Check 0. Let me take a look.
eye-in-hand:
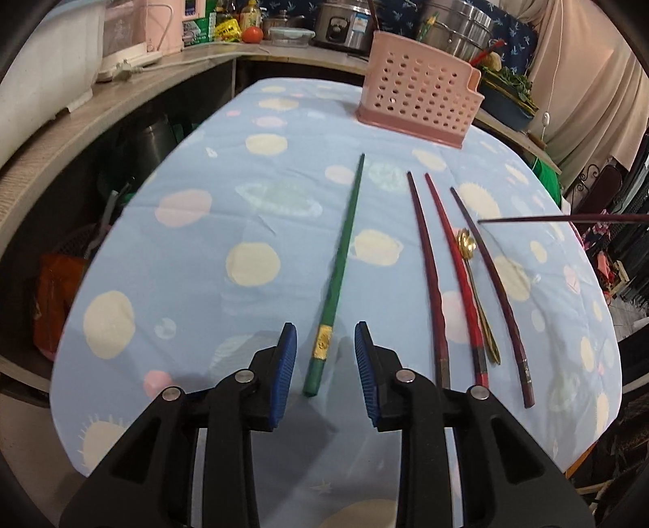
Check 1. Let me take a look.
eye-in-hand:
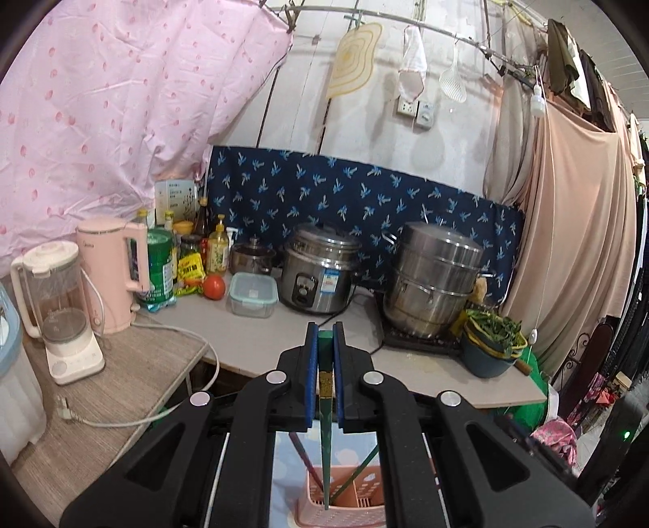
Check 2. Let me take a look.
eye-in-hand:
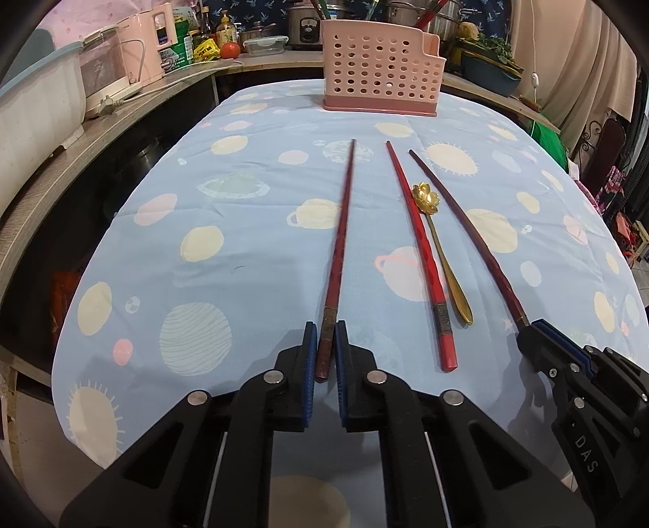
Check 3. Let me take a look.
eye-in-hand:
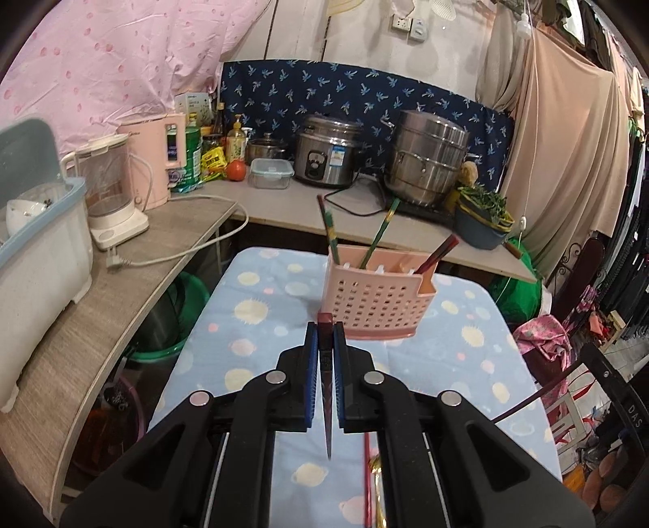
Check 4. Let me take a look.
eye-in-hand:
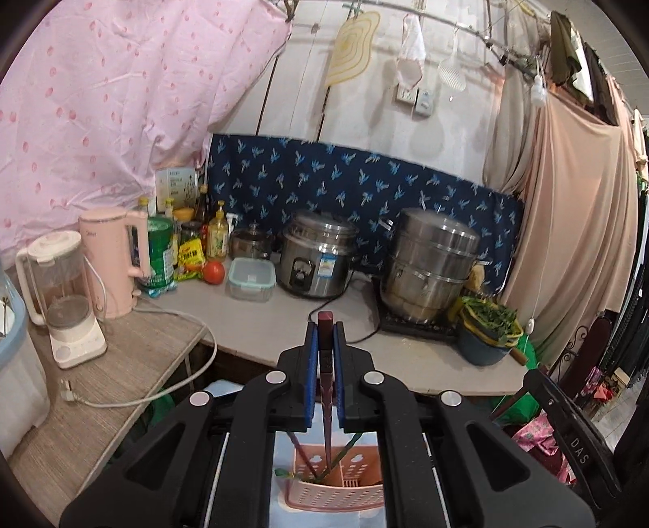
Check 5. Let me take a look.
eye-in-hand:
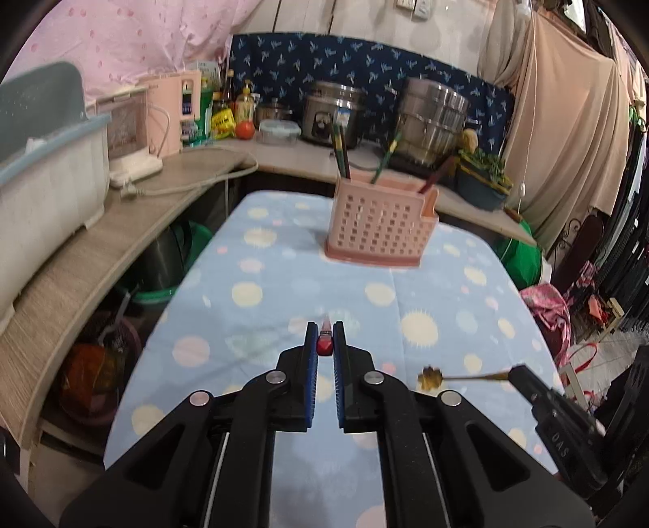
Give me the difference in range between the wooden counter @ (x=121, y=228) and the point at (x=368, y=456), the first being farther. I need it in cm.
9.9

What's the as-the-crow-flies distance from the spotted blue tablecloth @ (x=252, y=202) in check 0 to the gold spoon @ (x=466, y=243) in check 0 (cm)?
18.1

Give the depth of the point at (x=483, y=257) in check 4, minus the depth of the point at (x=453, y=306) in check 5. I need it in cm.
53.5

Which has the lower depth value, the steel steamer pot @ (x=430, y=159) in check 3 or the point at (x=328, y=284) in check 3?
point at (x=328, y=284) in check 3

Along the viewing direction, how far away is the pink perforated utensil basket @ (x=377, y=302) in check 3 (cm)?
37.6

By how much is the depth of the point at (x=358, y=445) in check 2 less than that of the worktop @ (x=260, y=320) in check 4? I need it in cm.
56.0

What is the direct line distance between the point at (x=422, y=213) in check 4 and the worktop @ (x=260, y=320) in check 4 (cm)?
55.4

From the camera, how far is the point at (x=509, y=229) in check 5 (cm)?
70.9

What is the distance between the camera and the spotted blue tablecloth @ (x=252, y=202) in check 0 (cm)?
18.8

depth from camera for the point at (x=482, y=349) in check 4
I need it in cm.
60.2

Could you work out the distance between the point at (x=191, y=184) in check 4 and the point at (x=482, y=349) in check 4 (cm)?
125.3

